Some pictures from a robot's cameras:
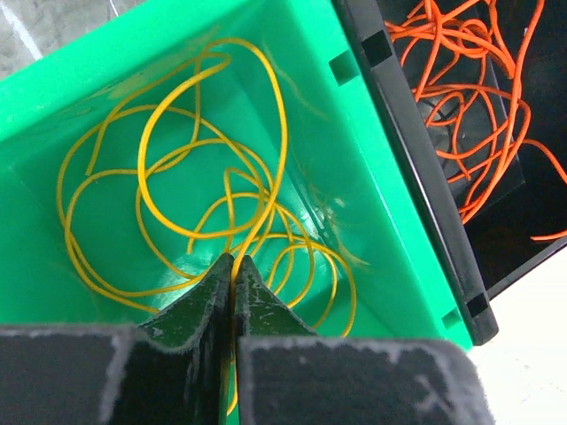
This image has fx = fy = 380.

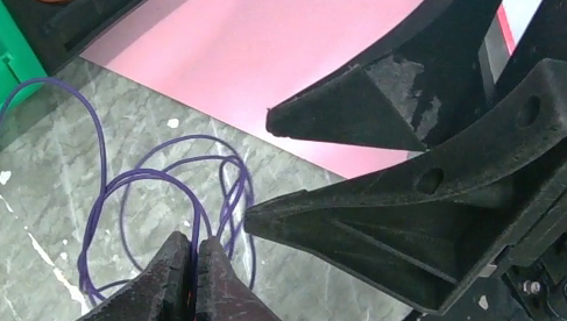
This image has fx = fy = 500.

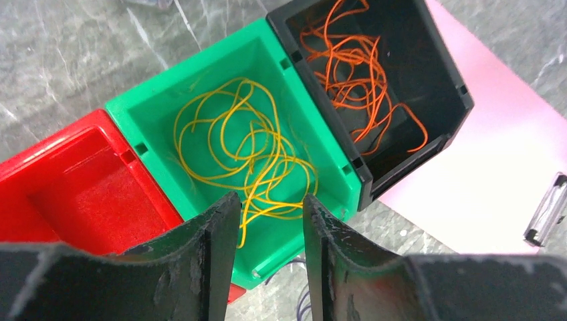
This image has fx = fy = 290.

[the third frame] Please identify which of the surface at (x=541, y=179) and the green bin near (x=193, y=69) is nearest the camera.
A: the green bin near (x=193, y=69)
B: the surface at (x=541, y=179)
A
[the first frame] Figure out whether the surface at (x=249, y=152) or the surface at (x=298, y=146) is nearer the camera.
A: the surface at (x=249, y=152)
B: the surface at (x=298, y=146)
B
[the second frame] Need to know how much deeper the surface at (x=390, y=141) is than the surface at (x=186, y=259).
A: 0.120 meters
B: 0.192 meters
A
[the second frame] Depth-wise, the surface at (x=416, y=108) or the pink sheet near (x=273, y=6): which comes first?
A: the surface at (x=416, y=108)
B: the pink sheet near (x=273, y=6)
A
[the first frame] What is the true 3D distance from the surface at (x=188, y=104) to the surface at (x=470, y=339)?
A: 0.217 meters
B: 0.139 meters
B
